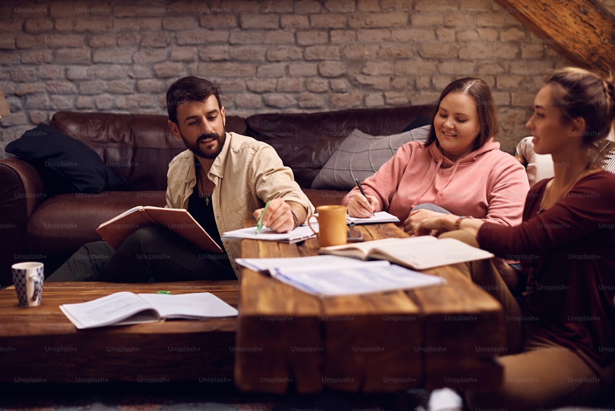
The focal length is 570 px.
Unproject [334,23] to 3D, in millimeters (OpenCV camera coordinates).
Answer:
(199, -1356, 4258)

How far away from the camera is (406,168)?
2309mm

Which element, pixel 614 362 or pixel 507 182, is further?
pixel 507 182

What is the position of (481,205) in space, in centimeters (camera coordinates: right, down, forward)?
(63, 0, 207)

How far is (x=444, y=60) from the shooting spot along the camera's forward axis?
4.27 meters

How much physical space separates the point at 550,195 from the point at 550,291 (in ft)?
0.90

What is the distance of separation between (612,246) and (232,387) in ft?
3.91

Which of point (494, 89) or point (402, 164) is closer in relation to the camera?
point (402, 164)

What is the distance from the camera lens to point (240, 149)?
2268mm

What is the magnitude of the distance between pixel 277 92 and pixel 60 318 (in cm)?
299

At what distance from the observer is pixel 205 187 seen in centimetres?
236

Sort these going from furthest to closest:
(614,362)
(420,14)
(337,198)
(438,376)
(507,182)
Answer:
(420,14)
(337,198)
(507,182)
(614,362)
(438,376)

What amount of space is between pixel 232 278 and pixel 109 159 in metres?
2.04

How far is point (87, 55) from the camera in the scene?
429 centimetres

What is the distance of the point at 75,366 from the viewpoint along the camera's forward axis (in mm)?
1603

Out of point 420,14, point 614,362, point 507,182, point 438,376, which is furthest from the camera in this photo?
point 420,14

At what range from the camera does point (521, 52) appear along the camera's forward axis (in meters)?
4.24

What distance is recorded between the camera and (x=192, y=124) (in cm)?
220

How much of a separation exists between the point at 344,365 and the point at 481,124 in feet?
4.59

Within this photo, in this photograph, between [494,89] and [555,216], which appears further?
[494,89]

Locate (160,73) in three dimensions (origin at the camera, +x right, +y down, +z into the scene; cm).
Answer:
(-111, -100, 431)

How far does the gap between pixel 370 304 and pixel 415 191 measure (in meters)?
1.28

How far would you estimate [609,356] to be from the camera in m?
1.31
